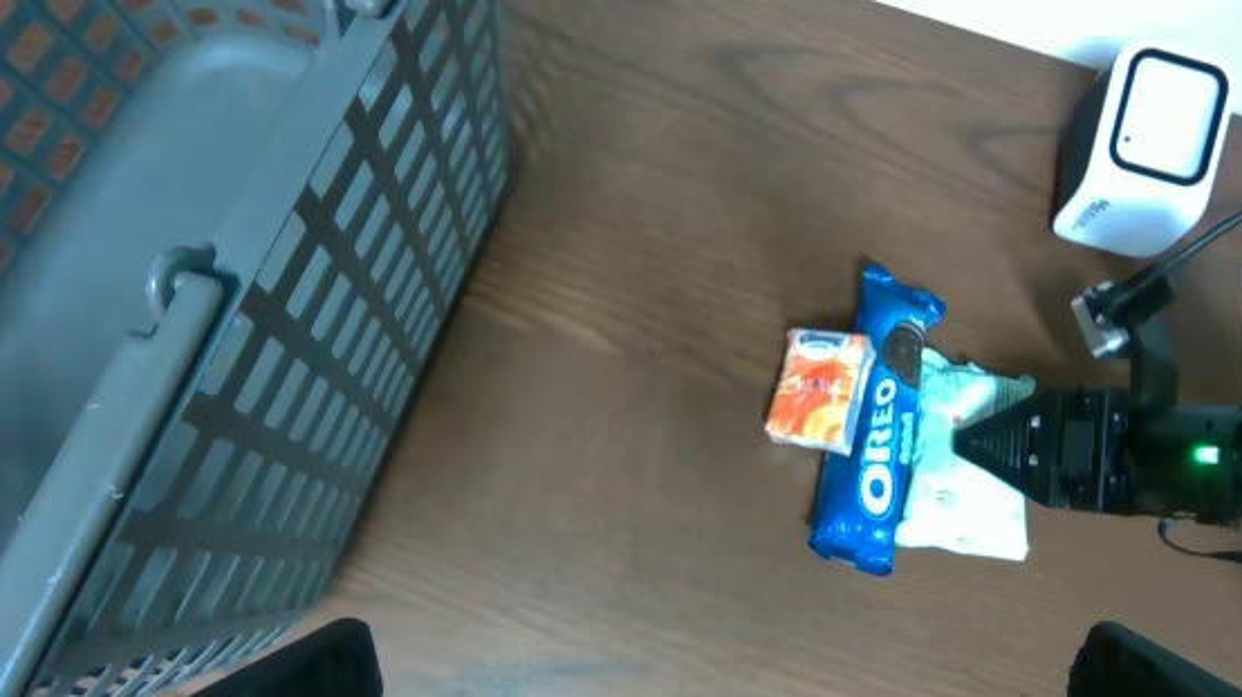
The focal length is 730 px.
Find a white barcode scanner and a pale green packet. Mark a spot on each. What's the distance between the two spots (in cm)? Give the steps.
White barcode scanner: pixel (1142, 144), depth ≈ 48.4 cm
Pale green packet: pixel (962, 505), depth ≈ 44.3 cm
Difference across the image ≈ 27.2 cm
Depth difference = 48.4 − 44.3 = 4.1 cm
Distance = √(difference across the image² + depth difference²) = √(27.2² + 4.1²) = 27.5 cm
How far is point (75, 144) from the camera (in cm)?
42.5
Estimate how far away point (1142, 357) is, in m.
0.381
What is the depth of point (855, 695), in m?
0.437
